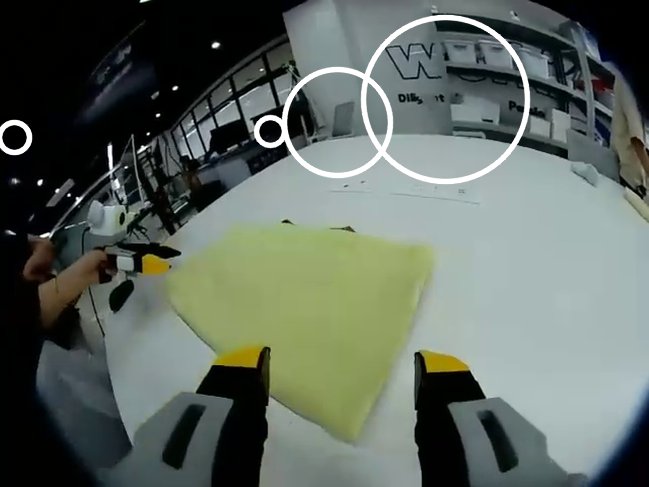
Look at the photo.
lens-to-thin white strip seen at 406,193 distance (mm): 352
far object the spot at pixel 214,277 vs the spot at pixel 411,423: spot at pixel 214,277
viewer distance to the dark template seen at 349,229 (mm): 293
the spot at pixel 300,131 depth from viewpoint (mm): 2245
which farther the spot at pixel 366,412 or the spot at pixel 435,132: spot at pixel 435,132
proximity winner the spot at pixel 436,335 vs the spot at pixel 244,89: spot at pixel 436,335
